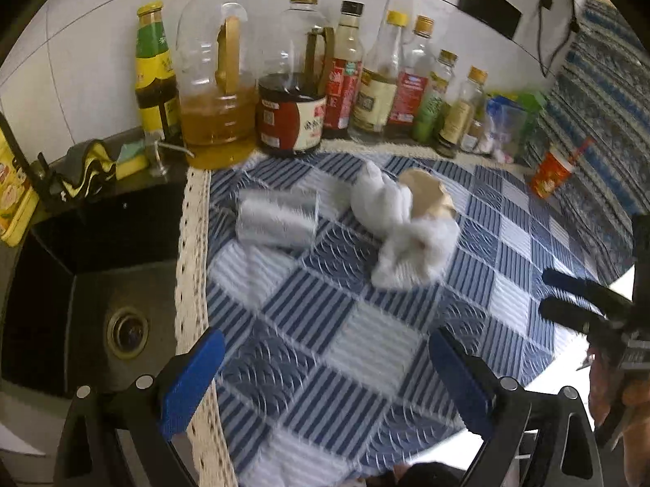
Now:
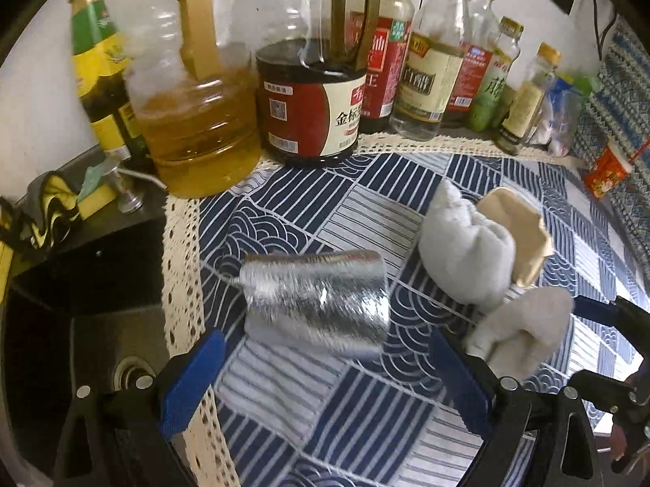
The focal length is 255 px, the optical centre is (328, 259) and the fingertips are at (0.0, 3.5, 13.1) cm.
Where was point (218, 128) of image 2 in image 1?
[230, 125]
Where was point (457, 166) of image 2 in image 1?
[394, 162]
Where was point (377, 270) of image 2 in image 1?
[314, 201]
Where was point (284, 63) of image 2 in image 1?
[275, 89]
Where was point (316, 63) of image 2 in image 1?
[294, 90]
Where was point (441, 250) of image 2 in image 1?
[361, 199]
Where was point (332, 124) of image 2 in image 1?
[301, 129]
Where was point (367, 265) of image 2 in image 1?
[309, 198]
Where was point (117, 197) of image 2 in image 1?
[149, 165]
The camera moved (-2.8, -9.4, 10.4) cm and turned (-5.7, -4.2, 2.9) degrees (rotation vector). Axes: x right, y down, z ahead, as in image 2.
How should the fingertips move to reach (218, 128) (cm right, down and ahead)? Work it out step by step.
Same point in image 1: (230, 125)
Lens distortion: too large to triangulate
Depth ≈ 18.2 cm
Right of the camera ≈ -9.4 cm
Down from the camera ≈ -11.2 cm
From the fingertips = (right, down, depth) - fingertips = (-9.4, -11.2, 18.2) - (0.0, 3.5, 13.1) = (-9.4, -14.7, 5.1) cm
Is that point where the fingertips would close? no
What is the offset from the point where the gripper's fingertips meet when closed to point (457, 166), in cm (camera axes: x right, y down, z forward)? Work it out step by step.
Same point in image 1: (394, 162)
Lens distortion: too large to triangulate
Depth ≈ 26.8 cm
Right of the camera ≈ 15.7 cm
Down from the camera ≈ -11.4 cm
From the fingertips = (right, down, depth) - fingertips = (15.7, -11.4, 26.8) - (0.0, 3.5, 13.1) = (15.7, -14.9, 13.7) cm
Is that point where the fingertips would close? no
